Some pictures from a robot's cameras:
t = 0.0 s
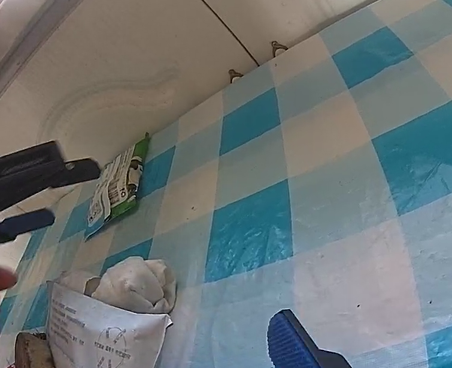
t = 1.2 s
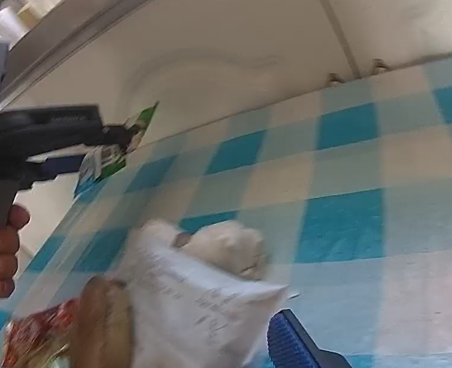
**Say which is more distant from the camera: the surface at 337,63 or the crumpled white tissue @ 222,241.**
the surface at 337,63

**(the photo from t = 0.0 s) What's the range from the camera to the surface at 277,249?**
187 mm

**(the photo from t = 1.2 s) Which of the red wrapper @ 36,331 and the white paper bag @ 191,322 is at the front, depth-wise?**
the white paper bag

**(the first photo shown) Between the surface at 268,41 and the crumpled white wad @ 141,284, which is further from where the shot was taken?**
the surface at 268,41

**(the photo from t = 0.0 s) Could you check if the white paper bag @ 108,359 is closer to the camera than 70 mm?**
no

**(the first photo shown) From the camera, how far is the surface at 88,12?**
312 mm

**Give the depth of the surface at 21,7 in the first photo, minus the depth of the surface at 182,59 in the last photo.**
-114 mm

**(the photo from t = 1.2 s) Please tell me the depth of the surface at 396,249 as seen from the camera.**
185 mm

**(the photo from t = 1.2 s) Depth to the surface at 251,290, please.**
157 mm

